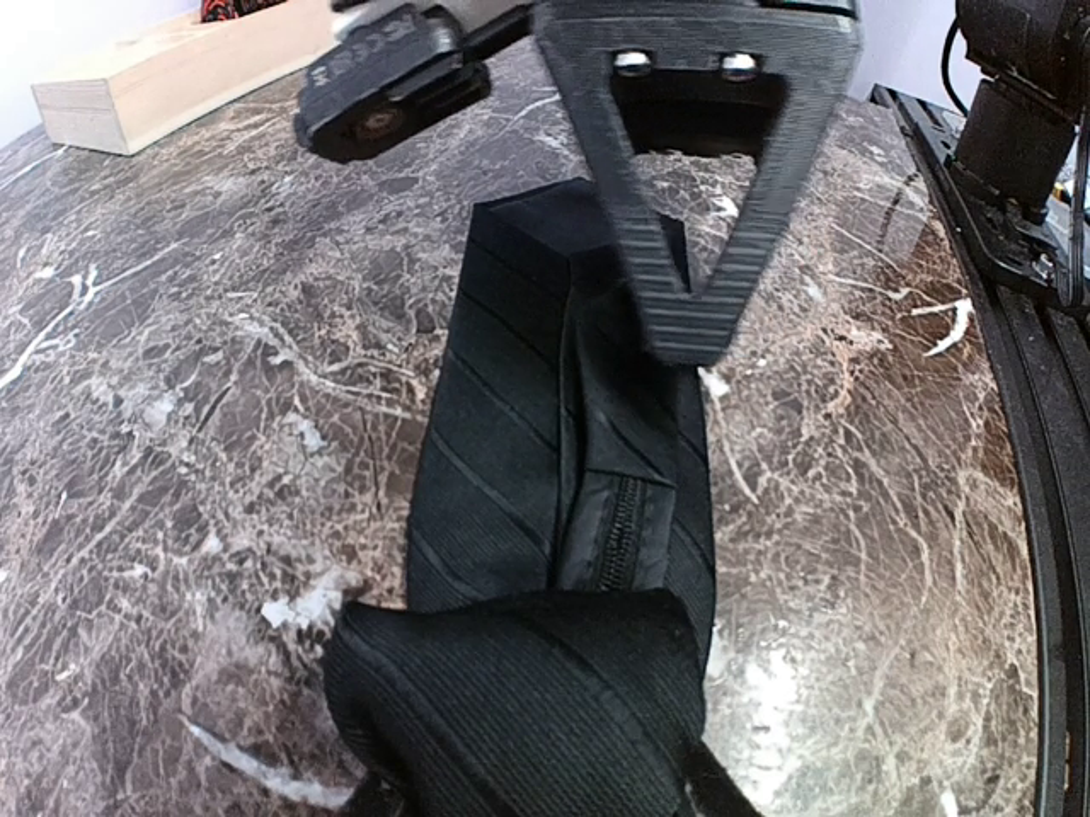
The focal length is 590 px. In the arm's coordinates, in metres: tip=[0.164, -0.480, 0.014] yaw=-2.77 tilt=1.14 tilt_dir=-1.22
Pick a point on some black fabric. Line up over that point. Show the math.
Black fabric: pixel (528, 693)
Where the gripper would land: (544, 720)
Offset right in the picture ≈ -0.003 m
Offset up in the picture ≈ -0.003 m
Picture right, in the arm's axes = (cos(yaw), sin(yaw)) = (cos(-2.77), sin(-2.77)) = (-0.932, -0.363)
Picture up, in the arm's axes = (-sin(yaw), cos(yaw)) = (0.363, -0.932)
Move = offset right × picture right + offset up × picture up = -0.003 × (-0.932, -0.363) + (-0.003) × (0.363, -0.932) = (0.002, 0.004) m
Goal = tip + move = (0.164, -0.480) + (0.002, 0.004) = (0.166, -0.476) m
Length of the move = √(0.002² + 0.004²) = 0.004 m
Lined up to begin with (within 0.02 m)? 0.004 < 0.02, so yes
